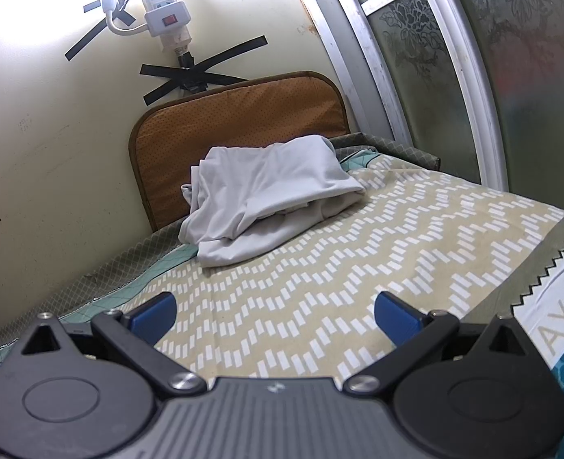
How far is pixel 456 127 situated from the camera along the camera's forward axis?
35.0 cm

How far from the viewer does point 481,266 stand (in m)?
0.14

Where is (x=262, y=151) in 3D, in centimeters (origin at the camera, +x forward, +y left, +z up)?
(38.1, 2.5, 10.0)

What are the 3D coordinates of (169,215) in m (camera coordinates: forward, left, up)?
(0.427, 0.167, 0.020)

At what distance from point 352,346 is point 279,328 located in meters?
0.06

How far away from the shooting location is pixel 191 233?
1.039 feet

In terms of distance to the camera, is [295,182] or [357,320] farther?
[295,182]

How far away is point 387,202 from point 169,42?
1.238 feet

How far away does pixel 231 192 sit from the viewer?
1.108ft

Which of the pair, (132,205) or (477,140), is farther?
(132,205)

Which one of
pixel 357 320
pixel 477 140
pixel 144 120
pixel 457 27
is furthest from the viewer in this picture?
pixel 144 120

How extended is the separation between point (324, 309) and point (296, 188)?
144 millimetres

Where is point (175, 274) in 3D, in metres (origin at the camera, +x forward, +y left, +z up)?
(0.338, 0.125, -0.053)

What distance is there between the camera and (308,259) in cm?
24.8

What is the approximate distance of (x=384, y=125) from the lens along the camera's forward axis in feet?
1.51

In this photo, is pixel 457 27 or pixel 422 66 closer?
pixel 457 27

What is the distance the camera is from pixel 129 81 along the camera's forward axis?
1.264 feet

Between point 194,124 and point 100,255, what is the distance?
25.9 cm

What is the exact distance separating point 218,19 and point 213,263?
0.39 meters

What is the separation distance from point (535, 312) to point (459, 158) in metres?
0.34

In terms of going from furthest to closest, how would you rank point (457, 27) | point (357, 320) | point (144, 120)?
point (144, 120) > point (457, 27) > point (357, 320)

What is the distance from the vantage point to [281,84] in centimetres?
43.0

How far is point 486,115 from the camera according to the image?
0.26 m
